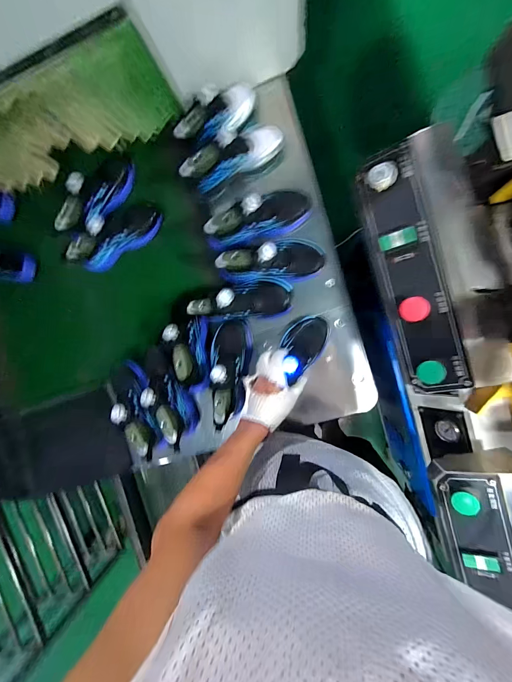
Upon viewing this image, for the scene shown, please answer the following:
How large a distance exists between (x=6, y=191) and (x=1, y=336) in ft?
1.270

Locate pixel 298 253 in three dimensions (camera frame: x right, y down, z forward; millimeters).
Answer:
(88, -183, 637)

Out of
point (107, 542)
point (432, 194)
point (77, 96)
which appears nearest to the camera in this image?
point (432, 194)

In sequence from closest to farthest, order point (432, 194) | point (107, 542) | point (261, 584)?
point (261, 584), point (432, 194), point (107, 542)

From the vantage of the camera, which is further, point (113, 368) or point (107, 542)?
point (107, 542)

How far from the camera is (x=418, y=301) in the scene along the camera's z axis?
1.634 ft

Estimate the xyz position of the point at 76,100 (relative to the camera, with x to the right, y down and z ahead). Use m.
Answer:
(-0.354, -0.475, 0.600)

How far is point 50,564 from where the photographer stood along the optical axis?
121.9cm

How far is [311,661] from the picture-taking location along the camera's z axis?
18.2 centimetres

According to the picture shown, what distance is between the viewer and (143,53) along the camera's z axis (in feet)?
1.816

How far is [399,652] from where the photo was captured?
0.626 feet

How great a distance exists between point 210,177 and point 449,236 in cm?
46.3

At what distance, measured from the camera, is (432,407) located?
0.700 meters

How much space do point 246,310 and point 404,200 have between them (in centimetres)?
34.3

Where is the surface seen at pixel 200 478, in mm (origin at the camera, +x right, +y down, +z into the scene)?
(-79, 194, 430)

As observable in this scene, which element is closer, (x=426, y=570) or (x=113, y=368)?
(x=426, y=570)

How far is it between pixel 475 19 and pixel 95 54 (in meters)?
1.131

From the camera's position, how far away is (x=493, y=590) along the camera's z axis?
1.713 ft

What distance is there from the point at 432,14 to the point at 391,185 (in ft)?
3.226

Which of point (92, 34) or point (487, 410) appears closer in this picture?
point (92, 34)

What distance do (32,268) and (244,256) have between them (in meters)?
0.572

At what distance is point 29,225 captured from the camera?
0.796 meters

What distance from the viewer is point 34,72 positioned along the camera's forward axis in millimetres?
519
